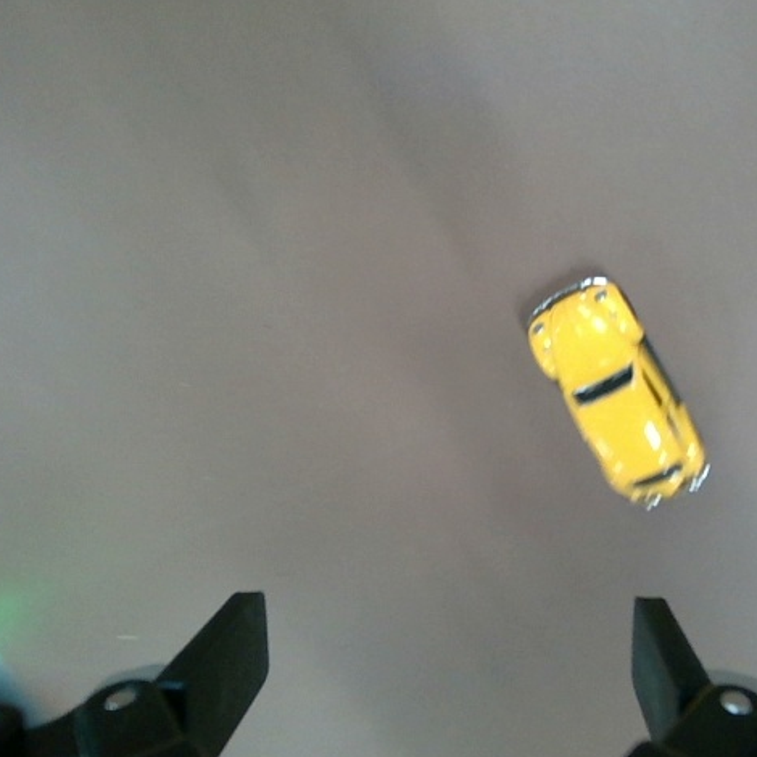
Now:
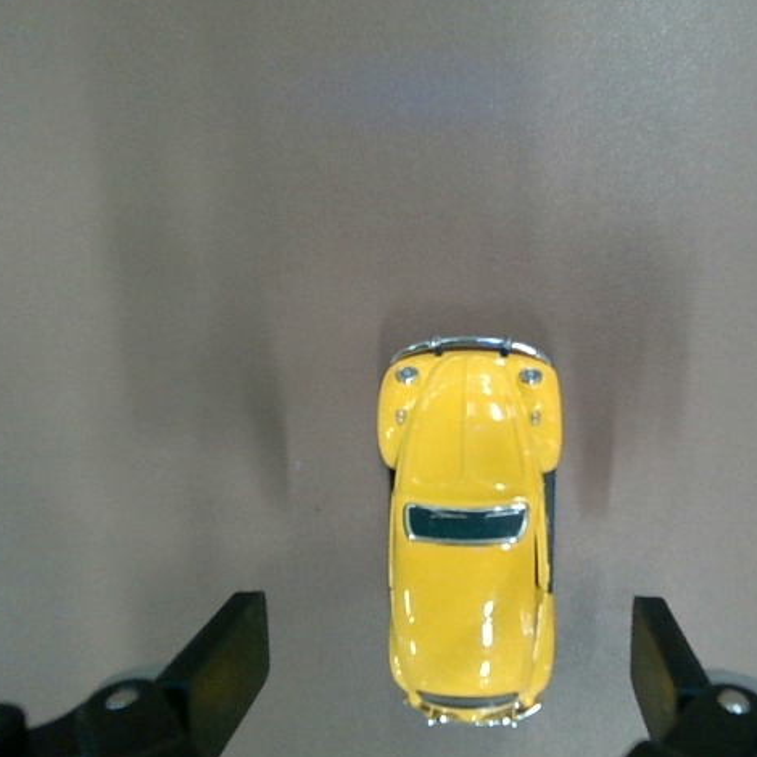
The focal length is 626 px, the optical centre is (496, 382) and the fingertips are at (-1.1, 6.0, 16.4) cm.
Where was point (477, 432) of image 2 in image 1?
[587, 338]
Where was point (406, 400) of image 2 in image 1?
[545, 341]
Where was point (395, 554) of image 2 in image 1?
[580, 422]
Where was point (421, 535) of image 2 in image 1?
[586, 403]
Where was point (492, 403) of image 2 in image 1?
[589, 320]
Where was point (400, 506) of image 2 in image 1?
[569, 396]
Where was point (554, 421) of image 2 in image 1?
[625, 312]
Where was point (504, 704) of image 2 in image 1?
[676, 471]
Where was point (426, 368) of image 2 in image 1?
[546, 319]
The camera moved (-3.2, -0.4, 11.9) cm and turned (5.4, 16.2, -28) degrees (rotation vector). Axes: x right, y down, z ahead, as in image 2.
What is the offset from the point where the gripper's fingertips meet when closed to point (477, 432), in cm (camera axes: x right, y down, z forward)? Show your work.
In image 1: (587, 338)
Lens distortion: small
Corrected for the turn = (587, 338) rotated by (-5.4, -16.2, 28) degrees = (411, 400)
Shift in x = 411 - 477 = -66 px
Pixels from centre = 411 - 496 = -85 px
Depth = (focal length * move right - pixels from centre * move ahead) / shift = (626 * (-3.2) - (-85) * 11.9) / (-66) = (-2003.2 - (-1011.5)) / (-66) = -991.7 / (-66) = 15.0 cm
Right of the camera = (x - centre x) * depth / focal length = (477 - 496) * 15.0 / 626 = -0.5 cm
Down from the camera = (y - centre y) * depth / focal length = (432 - 382) * 15.0 / 626 = 1.2 cm
From the fingertips = (right, down, depth) - fingertips = (-0.5, 1.2, 15.0) - (-1.1, 6.0, 16.4) = (0.6, -4.8, -1.4) cm
Is that point where the fingertips would close? no
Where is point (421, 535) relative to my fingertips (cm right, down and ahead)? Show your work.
In image 1: (586, 403)
Lens distortion: small
Corrected for the turn = (586, 403) rotated by (-5.4, -16.2, 28) degrees = (380, 458)
Shift in y = 458 - 535 = -77 px
Pixels from centre = 458 - 382 = 76 px
Depth = (focal length * move down - pixels from centre * move ahead) / shift = (626 * (-0.4) - 76 * 11.9) / (-77) = (-250.4 - 904.4) / (-77) = -1154.8 / (-77) = 15.0 cm
Right of the camera = (x - centre x) * depth / focal length = (421 - 496) * 15.0 / 626 = -1.8 cm
Down from the camera = (y - centre y) * depth / focal length = (535 - 382) * 15.0 / 626 = 3.7 cm
From the fingertips = (right, down, depth) - fingertips = (-1.8, 3.7, 15.0) - (-1.1, 6.0, 16.4) = (-0.7, -2.3, -1.4) cm
Is that point where the fingertips would close? no
